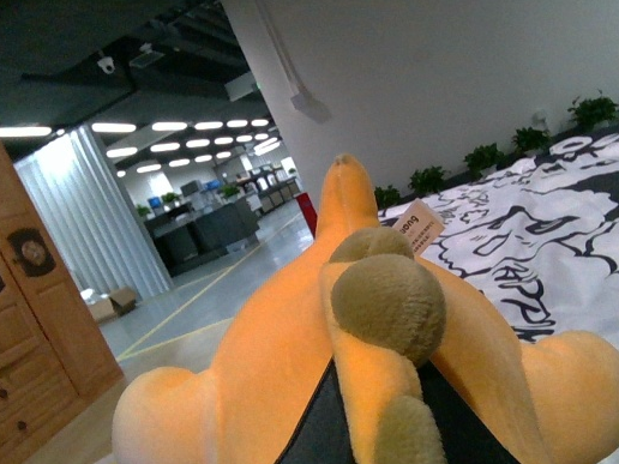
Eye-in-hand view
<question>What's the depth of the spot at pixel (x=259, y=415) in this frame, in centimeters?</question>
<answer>13.1 centimeters</answer>
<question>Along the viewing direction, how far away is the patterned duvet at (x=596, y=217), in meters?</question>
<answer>0.735 meters</answer>
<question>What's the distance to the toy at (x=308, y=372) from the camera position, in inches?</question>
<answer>4.5 inches</answer>
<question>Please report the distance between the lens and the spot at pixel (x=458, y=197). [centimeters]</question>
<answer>131.6 centimeters</answer>
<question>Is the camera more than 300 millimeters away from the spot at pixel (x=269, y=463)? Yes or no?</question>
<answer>no</answer>
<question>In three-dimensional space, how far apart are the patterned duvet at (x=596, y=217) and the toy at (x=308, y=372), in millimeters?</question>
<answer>773 millimeters</answer>
